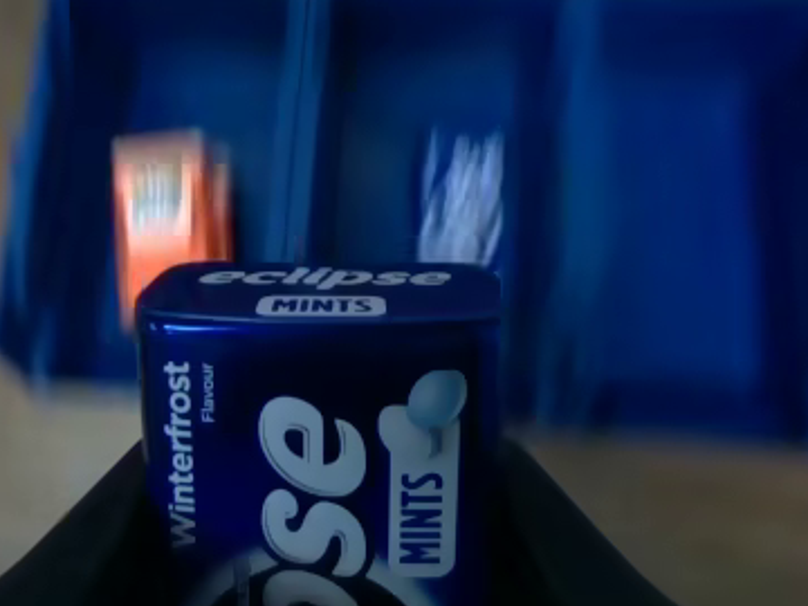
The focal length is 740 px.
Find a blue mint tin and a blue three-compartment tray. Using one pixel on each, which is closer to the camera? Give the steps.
Blue mint tin: pixel (315, 416), depth ≈ 7.0 cm
Blue three-compartment tray: pixel (717, 209), depth ≈ 32.9 cm
Comparison: 7.0 < 32.9
Answer: blue mint tin
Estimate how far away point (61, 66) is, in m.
0.277
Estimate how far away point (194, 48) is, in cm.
33.5
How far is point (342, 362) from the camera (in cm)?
6.9
